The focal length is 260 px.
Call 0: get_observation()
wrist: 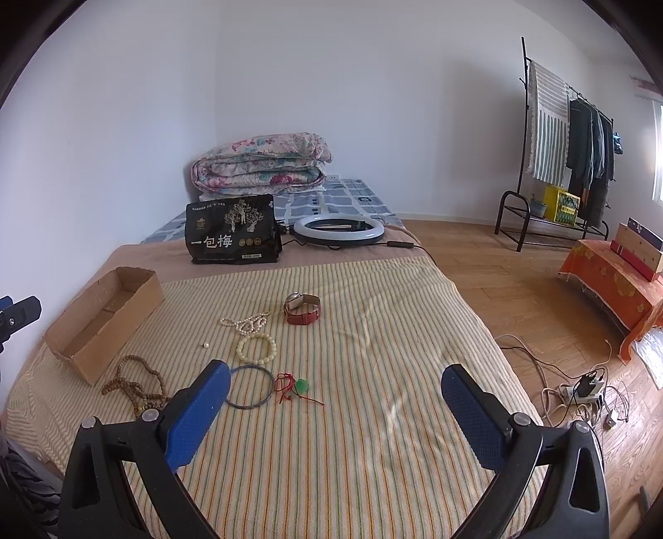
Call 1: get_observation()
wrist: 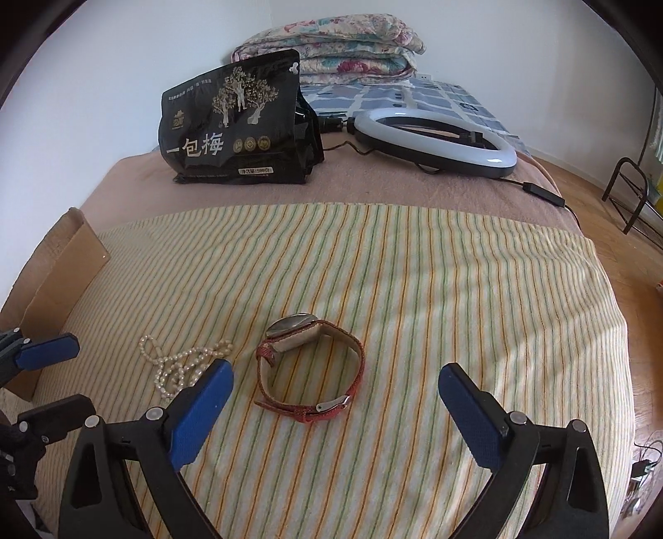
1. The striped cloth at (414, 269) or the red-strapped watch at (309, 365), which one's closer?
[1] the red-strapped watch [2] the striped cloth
1
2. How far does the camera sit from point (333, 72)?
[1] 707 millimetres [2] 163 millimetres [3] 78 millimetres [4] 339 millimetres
1
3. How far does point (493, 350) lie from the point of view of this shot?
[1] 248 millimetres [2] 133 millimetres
2
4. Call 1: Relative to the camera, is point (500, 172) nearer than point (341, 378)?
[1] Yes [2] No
2
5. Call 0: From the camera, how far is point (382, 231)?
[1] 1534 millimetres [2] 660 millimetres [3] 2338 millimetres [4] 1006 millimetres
2
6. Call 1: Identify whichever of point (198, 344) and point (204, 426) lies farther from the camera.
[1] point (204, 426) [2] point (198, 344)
2
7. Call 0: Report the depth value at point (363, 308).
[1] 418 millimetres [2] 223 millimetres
1
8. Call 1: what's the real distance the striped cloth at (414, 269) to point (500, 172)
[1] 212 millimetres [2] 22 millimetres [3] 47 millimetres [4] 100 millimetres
1
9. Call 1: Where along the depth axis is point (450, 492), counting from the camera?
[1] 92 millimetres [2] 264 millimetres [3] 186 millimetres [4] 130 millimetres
1
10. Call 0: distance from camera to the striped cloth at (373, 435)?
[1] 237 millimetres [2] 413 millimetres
1
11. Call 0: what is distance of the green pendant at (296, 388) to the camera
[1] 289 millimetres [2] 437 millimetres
1
